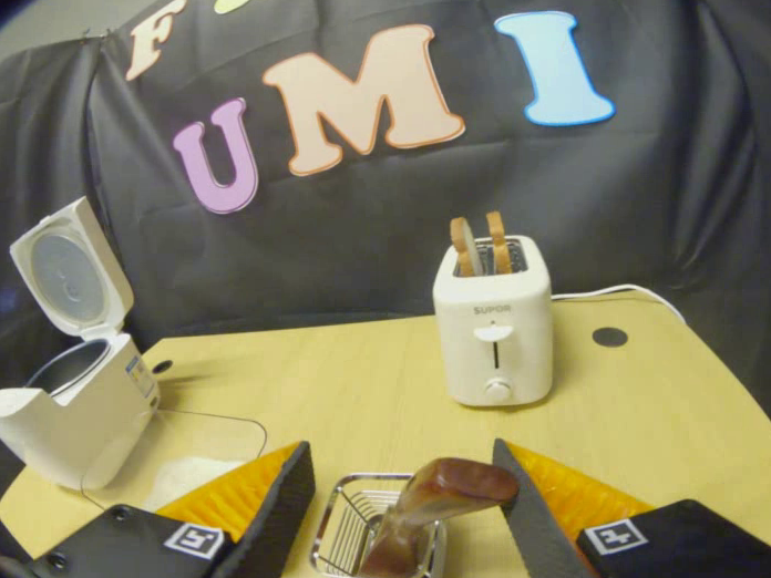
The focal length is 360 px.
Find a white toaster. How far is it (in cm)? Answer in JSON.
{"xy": [491, 305], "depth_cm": 33.4}
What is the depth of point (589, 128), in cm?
48.7
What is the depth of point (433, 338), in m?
0.583
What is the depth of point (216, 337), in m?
0.746
